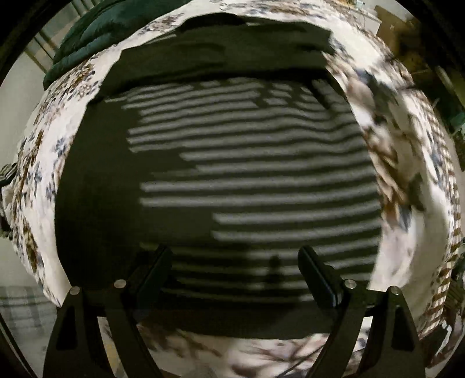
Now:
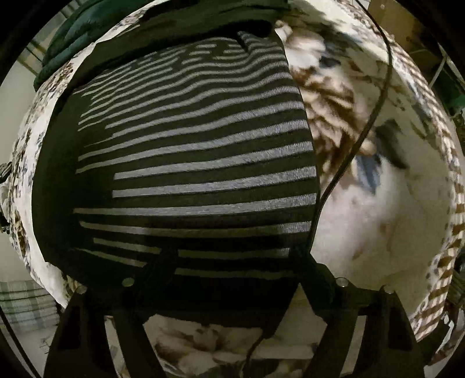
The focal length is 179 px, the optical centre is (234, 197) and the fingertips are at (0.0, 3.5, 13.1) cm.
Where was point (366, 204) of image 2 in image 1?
[403, 239]
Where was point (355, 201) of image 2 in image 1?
[397, 238]
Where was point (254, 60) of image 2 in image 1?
[336, 118]
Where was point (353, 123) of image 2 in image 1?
[398, 181]
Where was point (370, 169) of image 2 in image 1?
[405, 214]
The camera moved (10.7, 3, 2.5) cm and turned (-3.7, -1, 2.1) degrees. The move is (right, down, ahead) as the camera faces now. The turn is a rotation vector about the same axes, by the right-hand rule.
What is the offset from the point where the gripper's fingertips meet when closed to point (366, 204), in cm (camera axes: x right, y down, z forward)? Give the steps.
Same point in image 1: (403, 239)
Lens distortion: too large to triangulate
Depth: about 11.7 cm
Right of the camera: about 10.8 cm
Down from the camera: about 0.5 cm
From the fingertips = (right, down, depth) - fingertips = (10.8, 0.5, 11.7) - (0.0, 3.5, 13.1) = (10.8, -3.0, -1.4) cm
Would the fingertips close on that exact spot? no
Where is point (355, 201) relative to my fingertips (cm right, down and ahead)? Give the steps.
Same point in image 1: (397, 238)
Lens distortion: too large to triangulate
Depth: about 12.0 cm
Right of the camera: about 9.7 cm
Down from the camera: about 0.3 cm
From the fingertips = (right, down, depth) - fingertips = (9.7, 0.3, 12.0) - (0.0, 3.5, 13.1) = (9.7, -3.2, -1.1) cm
Would the fingertips close on that exact spot? no
